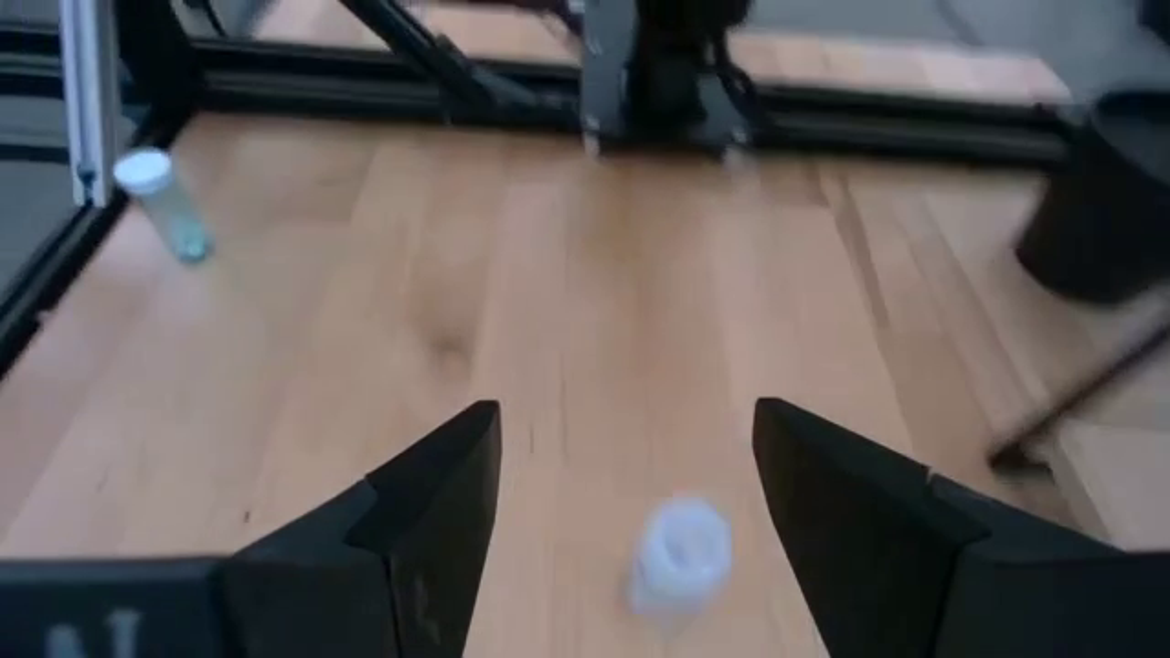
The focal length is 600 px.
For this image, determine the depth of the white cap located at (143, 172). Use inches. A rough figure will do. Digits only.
12
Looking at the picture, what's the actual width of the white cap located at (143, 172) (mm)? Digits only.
29
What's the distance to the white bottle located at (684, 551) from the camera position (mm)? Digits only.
213
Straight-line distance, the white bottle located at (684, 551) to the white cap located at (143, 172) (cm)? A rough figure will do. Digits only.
33
